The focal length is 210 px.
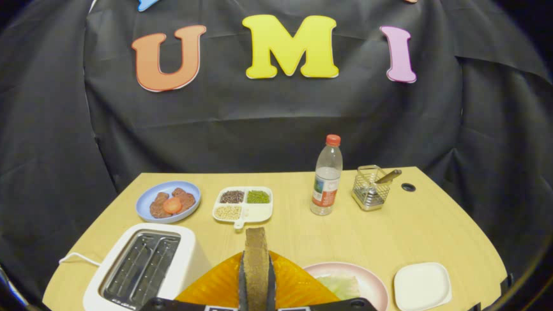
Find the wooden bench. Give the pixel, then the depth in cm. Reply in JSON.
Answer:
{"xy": [297, 235], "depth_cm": 45.8}

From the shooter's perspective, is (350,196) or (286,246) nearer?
(286,246)

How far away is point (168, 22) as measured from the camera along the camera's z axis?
56.8 cm

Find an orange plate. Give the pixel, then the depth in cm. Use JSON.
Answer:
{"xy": [291, 286], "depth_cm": 8.7}

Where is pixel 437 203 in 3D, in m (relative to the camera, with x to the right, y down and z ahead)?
(0.550, 0.175, 0.513)

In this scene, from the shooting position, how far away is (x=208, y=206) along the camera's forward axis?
1.810 feet

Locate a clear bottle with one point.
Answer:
[327, 177]

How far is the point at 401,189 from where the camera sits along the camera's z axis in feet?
2.040

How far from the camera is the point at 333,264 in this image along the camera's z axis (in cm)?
33.2

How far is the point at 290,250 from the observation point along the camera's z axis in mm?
411

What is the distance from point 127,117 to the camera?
2.216 ft

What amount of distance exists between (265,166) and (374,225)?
52.7 cm

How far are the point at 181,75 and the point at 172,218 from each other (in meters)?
0.595

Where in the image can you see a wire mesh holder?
[371,187]

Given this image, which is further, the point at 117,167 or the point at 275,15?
the point at 117,167

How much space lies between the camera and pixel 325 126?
821 mm

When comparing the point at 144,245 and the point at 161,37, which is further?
the point at 161,37

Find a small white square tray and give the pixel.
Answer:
(422, 286)

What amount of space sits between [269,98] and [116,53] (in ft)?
2.347

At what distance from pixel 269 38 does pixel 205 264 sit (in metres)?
0.816

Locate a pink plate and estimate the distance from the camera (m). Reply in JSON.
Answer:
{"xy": [371, 286], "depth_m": 0.275}

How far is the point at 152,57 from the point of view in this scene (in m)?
0.614

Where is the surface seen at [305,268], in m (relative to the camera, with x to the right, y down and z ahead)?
(0.058, 0.241, 0.328)
